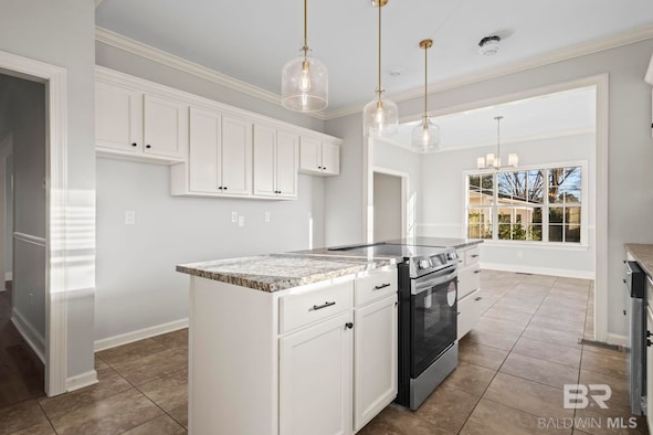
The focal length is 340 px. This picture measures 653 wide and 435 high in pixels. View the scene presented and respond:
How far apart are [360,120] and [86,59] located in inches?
131

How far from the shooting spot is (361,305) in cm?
175

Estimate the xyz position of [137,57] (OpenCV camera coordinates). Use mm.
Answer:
(-1757, -1484, 3154)

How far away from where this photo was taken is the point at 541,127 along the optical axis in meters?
6.12

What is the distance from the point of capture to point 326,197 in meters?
5.21

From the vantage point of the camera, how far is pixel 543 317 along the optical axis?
390 cm

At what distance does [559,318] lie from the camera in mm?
3863

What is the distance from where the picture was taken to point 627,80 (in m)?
3.04

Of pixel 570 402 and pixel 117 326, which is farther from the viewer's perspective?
pixel 117 326

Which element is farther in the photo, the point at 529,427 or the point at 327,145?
the point at 327,145

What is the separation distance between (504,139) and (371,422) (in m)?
6.66

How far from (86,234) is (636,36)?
467 centimetres

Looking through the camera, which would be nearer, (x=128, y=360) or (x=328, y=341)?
(x=328, y=341)

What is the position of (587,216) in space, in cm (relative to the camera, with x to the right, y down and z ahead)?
(480, -1, 637)

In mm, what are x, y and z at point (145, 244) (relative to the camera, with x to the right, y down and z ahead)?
(-1704, 254, 3172)

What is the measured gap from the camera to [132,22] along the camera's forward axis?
2.79 metres

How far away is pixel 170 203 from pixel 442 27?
9.66ft

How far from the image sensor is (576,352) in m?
2.91

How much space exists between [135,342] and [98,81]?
2.24 m

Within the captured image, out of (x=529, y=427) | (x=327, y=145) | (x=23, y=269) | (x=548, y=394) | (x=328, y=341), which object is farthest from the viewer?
(x=327, y=145)

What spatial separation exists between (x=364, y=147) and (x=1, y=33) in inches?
146

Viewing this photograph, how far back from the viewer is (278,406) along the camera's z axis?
1309 mm

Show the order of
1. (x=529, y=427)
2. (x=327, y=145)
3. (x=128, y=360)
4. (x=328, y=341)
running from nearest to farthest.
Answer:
1. (x=328, y=341)
2. (x=529, y=427)
3. (x=128, y=360)
4. (x=327, y=145)
